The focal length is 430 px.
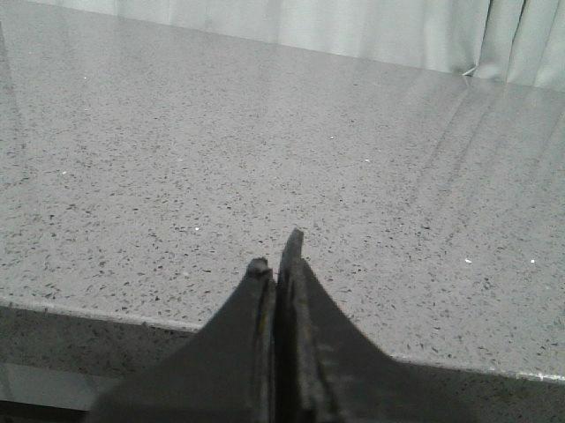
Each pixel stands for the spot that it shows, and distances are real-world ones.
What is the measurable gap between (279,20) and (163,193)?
552 millimetres

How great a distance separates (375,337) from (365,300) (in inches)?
0.90

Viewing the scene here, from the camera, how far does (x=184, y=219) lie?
0.254m

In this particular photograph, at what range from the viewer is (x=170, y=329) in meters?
0.186

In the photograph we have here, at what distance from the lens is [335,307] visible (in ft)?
0.305

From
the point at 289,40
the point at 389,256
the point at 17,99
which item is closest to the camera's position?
the point at 389,256

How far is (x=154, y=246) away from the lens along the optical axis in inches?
8.98

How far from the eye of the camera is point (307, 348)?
0.250 feet

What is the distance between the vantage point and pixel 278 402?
0.290ft

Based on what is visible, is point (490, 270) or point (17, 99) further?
point (17, 99)

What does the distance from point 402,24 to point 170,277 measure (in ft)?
2.161

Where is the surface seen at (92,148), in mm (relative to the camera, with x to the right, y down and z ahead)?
(-138, -31, 314)

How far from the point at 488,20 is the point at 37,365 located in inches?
30.28

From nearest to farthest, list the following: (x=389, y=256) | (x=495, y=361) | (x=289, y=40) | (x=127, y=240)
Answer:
(x=495, y=361), (x=127, y=240), (x=389, y=256), (x=289, y=40)

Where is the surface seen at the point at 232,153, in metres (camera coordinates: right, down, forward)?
(-0.040, -0.030, 0.342)

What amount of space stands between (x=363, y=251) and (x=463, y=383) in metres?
0.085

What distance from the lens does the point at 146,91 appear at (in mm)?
439

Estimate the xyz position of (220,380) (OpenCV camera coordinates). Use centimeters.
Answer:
(-0.9, 2.7, 6.3)

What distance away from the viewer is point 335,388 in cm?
6.3

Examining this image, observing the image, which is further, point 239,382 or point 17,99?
point 17,99

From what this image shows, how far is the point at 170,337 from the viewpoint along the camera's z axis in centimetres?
18.7

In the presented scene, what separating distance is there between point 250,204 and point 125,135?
0.131 m

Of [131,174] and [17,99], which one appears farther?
[17,99]
